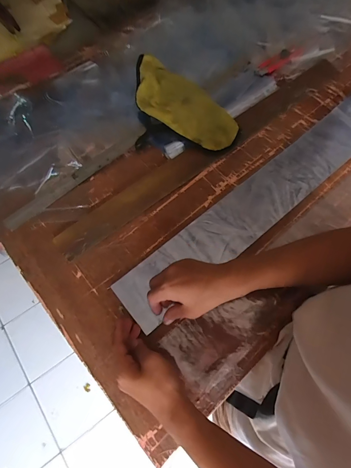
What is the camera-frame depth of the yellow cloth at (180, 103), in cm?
55.4
